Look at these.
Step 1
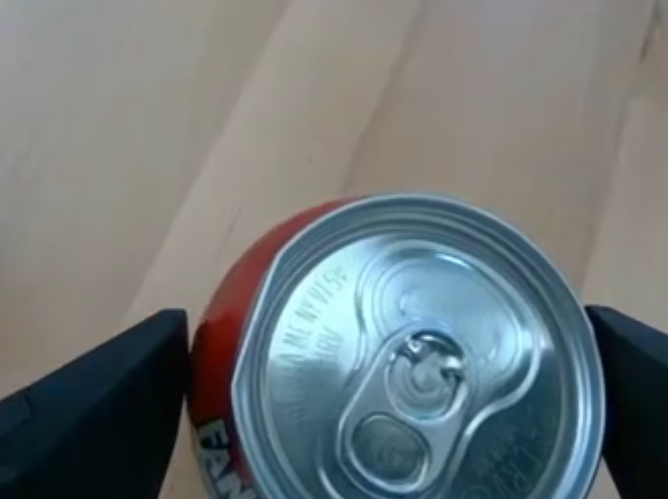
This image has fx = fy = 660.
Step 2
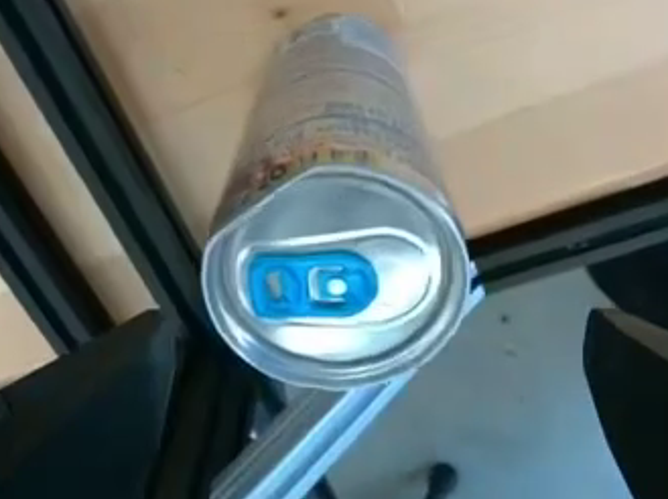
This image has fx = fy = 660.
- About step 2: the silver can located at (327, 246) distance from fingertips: 2 cm
